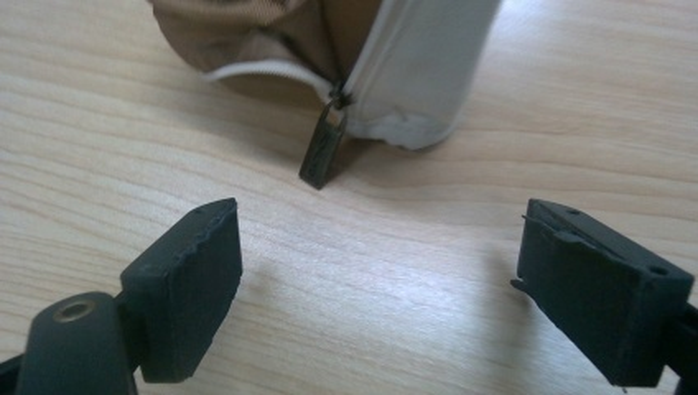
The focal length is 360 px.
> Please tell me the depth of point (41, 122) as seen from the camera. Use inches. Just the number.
5.7
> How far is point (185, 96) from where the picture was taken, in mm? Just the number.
148
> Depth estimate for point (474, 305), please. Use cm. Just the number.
10.6
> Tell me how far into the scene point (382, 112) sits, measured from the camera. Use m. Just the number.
0.114
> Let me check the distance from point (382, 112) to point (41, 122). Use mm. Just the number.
139
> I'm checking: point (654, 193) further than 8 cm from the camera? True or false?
true
